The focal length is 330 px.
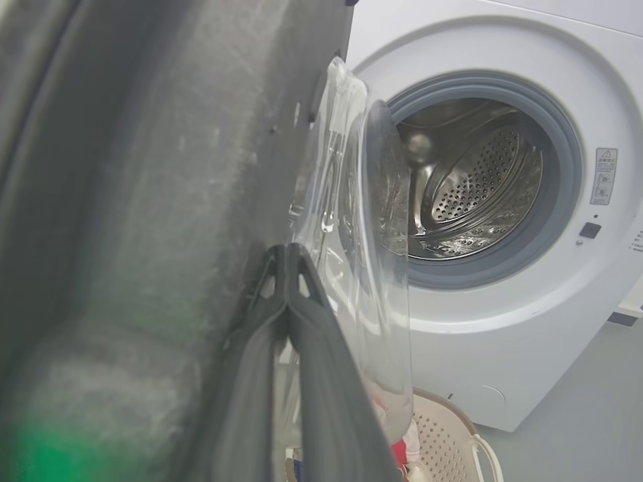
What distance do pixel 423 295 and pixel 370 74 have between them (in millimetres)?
374

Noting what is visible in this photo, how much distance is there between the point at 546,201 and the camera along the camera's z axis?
20.13 inches

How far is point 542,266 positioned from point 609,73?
282 mm

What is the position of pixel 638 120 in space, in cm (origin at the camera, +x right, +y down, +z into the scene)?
(39.9, -15.1, 41.5)

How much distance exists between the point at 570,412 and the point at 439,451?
18.59 inches

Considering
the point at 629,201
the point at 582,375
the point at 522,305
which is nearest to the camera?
the point at 629,201

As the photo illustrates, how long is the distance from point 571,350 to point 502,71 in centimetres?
48.0

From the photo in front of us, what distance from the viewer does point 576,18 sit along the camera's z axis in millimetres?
378

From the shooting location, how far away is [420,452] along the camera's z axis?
2.007 feet

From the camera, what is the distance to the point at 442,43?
423 millimetres

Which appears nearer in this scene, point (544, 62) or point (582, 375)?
point (544, 62)

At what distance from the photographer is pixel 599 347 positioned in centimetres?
106.8

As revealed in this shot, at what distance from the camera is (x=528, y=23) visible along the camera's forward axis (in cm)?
39.0

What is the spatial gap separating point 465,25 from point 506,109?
12.5 cm

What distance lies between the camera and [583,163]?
0.465 meters

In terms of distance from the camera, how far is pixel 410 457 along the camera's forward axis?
56.7 cm

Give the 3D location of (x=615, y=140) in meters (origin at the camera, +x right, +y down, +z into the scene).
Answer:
(0.390, -0.134, 0.442)

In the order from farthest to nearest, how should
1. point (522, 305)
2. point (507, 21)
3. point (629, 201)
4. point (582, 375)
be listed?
point (582, 375) → point (522, 305) → point (629, 201) → point (507, 21)

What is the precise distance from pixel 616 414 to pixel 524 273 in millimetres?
637

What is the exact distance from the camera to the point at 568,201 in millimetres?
489

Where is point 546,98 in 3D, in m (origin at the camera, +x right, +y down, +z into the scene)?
(0.292, -0.185, 0.431)

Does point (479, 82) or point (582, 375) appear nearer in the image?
point (479, 82)

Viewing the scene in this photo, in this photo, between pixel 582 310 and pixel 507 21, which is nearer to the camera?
pixel 507 21
